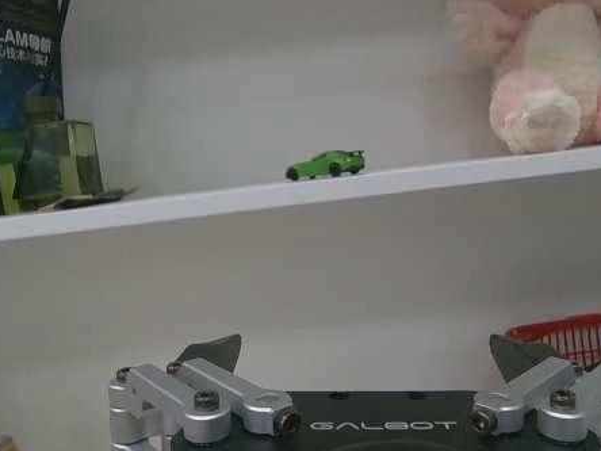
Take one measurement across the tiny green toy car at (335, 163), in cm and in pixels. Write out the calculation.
Real size ≈ 7.8 cm
Edge pixels: (287, 169), (364, 160)
Apparent size = sqrt((364 - 287)^2 + (169 - 160)^2) = 78 px
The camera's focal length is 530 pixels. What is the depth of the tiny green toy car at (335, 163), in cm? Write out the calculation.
Depth = focal length * real size / apparent size = 530 * 7.8 / 78 = 53.0 cm
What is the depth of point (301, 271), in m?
0.698
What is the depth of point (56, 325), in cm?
69.5
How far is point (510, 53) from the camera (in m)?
0.574
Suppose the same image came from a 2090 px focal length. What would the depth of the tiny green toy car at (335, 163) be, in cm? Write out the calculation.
Depth = focal length * real size / apparent size = 2090 * 7.8 / 78 = 209.0 cm
